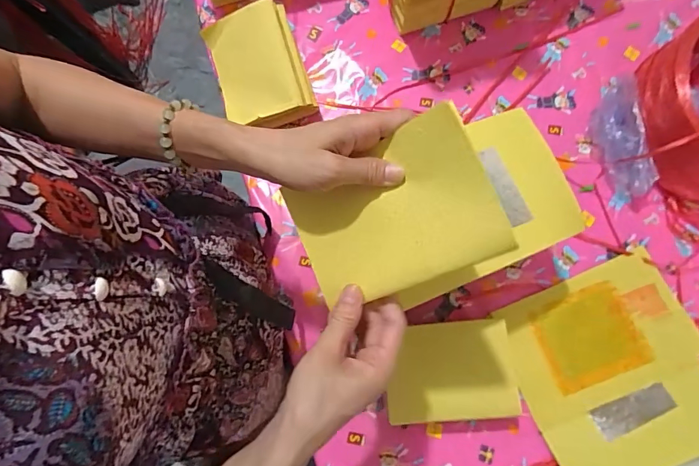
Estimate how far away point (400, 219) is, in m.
0.319
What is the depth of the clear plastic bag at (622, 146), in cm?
60.7
